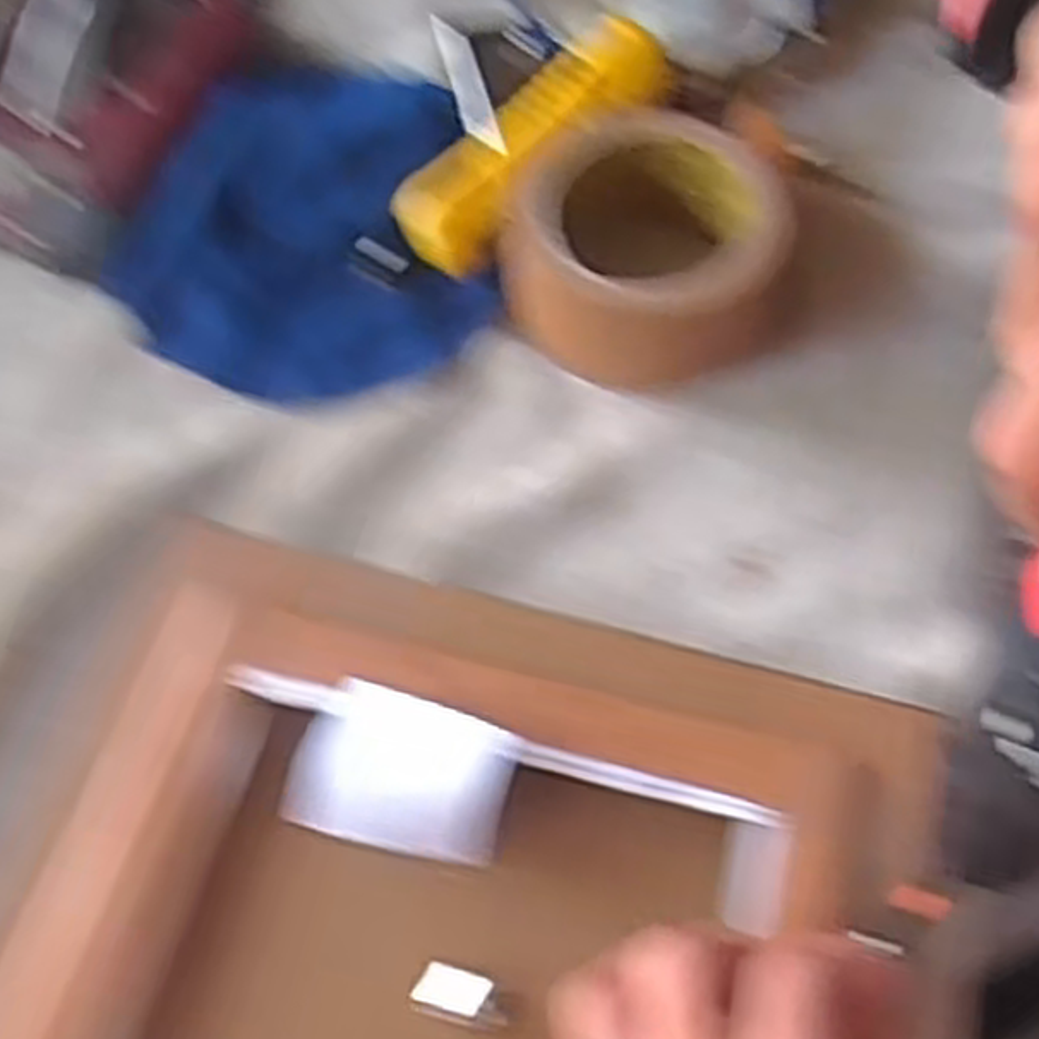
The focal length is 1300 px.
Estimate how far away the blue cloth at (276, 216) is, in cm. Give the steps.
Endpoints: (102, 284), (497, 284)
Real size ~ 15.6 cm
Size in the image = 497 - 102 = 395 px
Depth = focal length * real size / size in the image = 1300 * 15.6 / 395 = 51.3 cm
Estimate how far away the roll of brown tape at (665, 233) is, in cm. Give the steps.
Endpoints: (498, 246), (795, 246)
Real size ~ 11.1 cm
Size in the image = 795 - 498 = 297 px
Depth = focal length * real size / size in the image = 1300 * 11.1 / 297 = 48.6 cm
